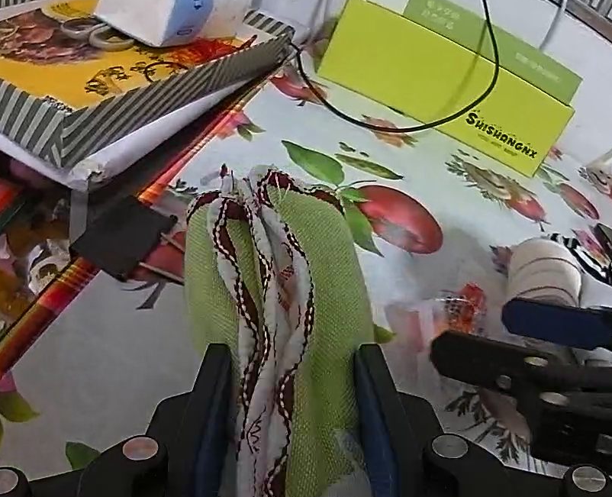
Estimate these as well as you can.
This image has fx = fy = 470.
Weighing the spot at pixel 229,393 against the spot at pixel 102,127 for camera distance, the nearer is the spot at pixel 229,393.
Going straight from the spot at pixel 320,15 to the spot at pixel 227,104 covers 340mm.
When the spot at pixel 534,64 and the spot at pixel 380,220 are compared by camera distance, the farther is the spot at pixel 534,64.
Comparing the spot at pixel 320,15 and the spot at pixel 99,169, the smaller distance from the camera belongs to the spot at pixel 99,169.
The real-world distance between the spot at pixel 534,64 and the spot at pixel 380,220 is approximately 278mm.
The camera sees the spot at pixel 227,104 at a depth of 372mm.
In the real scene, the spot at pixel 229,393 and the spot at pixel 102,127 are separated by 200mm, point to point.
